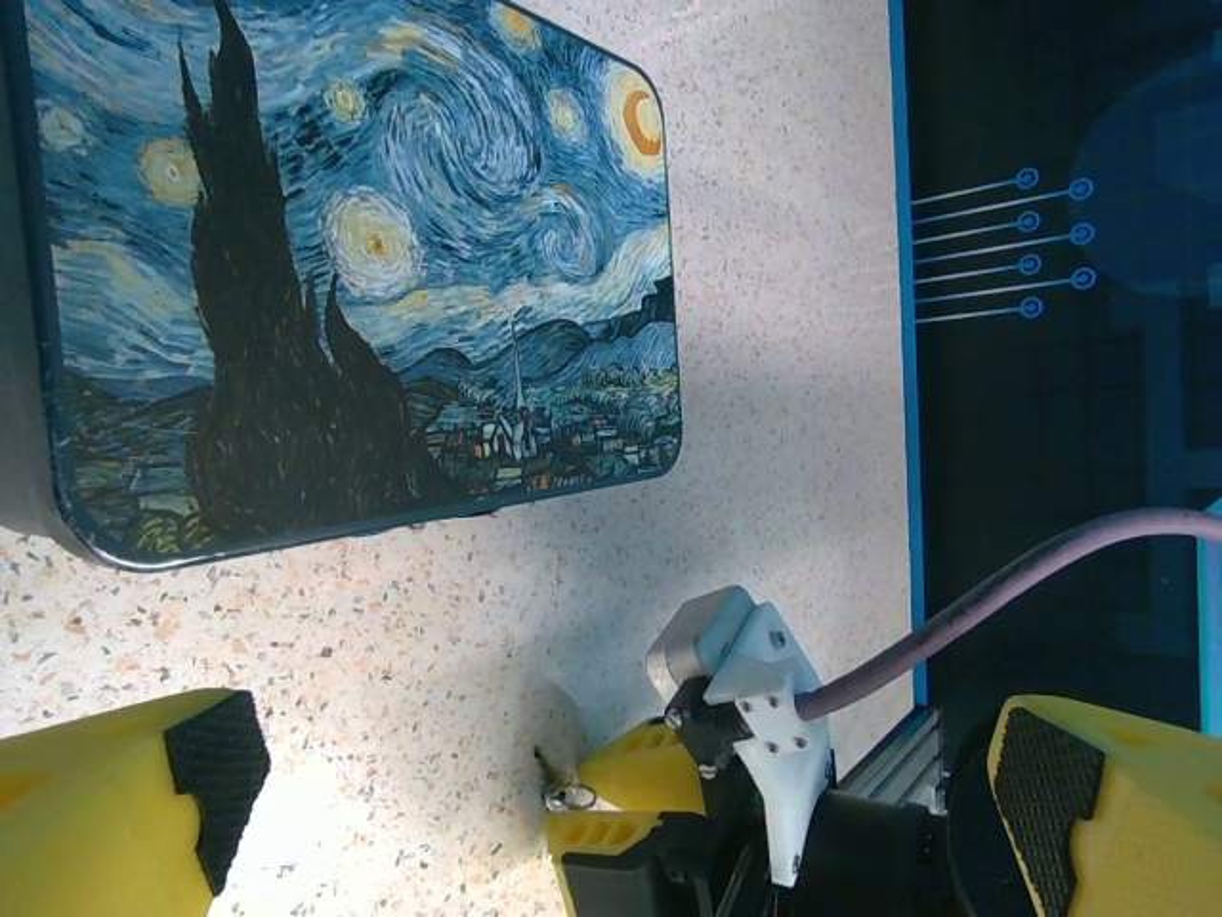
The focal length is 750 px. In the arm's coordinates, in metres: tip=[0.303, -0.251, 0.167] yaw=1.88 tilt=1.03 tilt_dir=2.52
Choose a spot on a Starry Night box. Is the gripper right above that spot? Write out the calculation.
Starry Night box: at (337, 253)
Spot straight below the gripper: (143, 615)
Offset right in the image ≈ 0.007 m
Offset up in the image ≈ 0.080 m
Image right, in the arm's axes = (cos(yaw), sin(yaw)) = (cos(1.88), sin(1.88)) = (-0.304, 0.953)
Image up, in the arm's axes = (-sin(yaw), cos(yaw)) = (-0.953, -0.304)
Move = offset right · image right + offset up · image up = 0.007 · (-0.304, 0.953) + 0.080 · (-0.953, -0.304) = (-0.078, -0.018) m
Target = tip + move = (0.303, -0.251) + (-0.078, -0.018) = (0.225, -0.269) m
Distance to move = √((-0.078)² + (-0.018)²) = 0.080 m
Lined up (within 0.02 m)? 0.080 ≥ 0.02, so no
